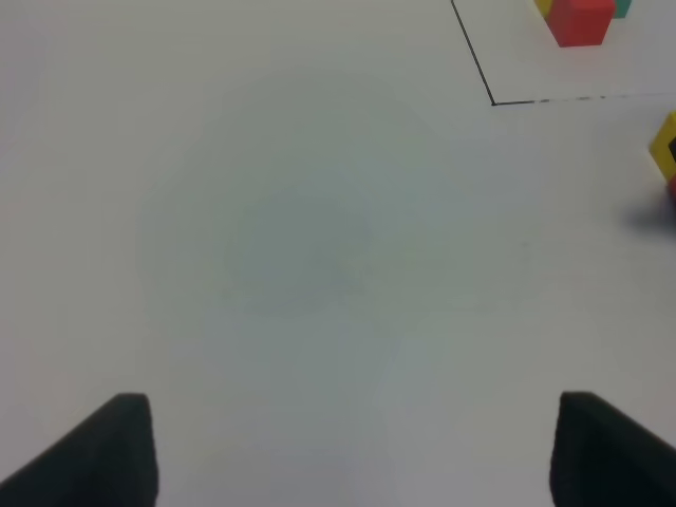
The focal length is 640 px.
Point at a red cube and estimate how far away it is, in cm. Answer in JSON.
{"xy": [578, 21], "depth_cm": 57.5}
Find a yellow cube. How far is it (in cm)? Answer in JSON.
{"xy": [660, 150], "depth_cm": 49.9}
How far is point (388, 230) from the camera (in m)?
0.45
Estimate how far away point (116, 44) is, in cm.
57.0
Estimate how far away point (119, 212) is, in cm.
45.4
